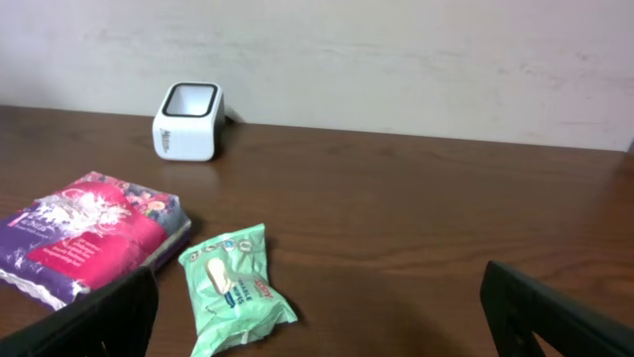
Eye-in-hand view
<question>How far off are the gripper fingertips from the green snack packet at pixel [234, 288]?
A: 3.2 in
B: 13.9 in
C: 1.5 in
D: 6.6 in</question>
<answer>D: 6.6 in</answer>
